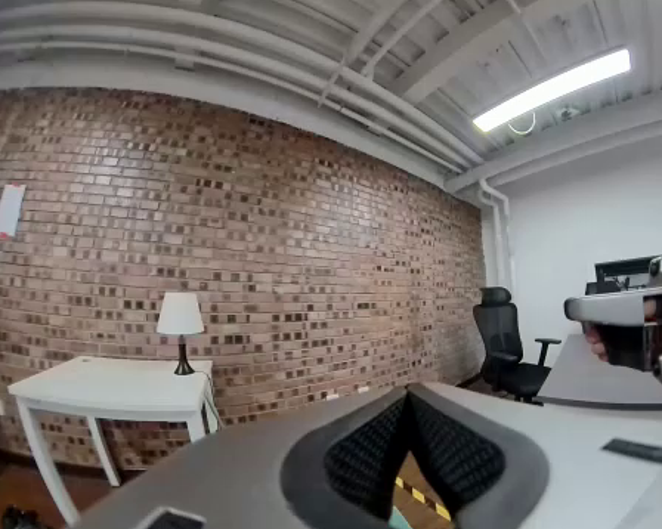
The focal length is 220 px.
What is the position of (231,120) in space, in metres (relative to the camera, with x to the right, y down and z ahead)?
(-0.699, -0.934, 1.363)

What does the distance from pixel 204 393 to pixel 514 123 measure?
3.175 meters

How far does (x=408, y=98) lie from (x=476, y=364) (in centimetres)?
282.2

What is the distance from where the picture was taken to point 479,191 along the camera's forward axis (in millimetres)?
2041

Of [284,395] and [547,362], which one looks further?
[547,362]

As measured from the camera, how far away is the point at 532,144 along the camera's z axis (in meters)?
1.422

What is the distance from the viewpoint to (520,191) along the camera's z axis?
6.433ft

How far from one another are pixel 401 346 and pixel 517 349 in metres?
1.016

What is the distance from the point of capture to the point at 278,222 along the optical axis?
4.708 ft

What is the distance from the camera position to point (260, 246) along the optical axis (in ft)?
4.514

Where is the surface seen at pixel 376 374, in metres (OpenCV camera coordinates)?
(0.310, 0.840, 1.561)

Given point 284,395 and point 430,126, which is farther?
point 430,126

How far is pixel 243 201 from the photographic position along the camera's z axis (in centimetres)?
136.0

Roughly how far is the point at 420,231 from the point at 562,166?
6.214 feet

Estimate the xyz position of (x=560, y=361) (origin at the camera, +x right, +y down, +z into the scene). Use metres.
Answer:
(1.149, 0.513, 0.693)

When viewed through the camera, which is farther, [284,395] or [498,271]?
[498,271]

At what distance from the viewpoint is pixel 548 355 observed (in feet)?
5.136

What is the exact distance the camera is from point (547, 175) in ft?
5.477

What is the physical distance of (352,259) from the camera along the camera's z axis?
1618 millimetres

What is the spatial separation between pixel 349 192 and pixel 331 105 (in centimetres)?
65.0

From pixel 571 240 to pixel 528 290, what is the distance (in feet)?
2.437
